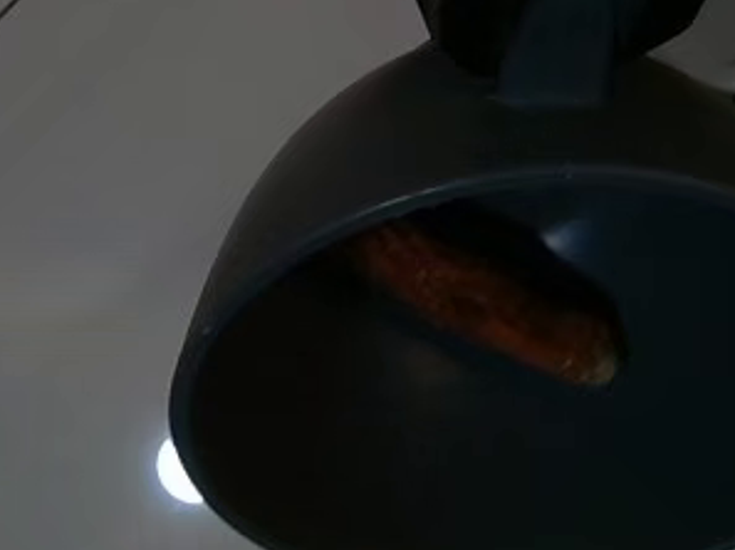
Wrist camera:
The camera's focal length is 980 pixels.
(1) Depth of the surface at (560, 120) from the viewer? Give it in centimeters.
Solution: I'd estimate 9.2 centimeters.
(2) the depth at the surface at (503, 68)? Give it in centimeters.
Solution: It's about 8.9 centimeters away.
(3) Give the range difference of the surface at (491, 444) relative to the surface at (266, 506). Give it in centimeters.
Solution: Estimated 2.5 centimeters.
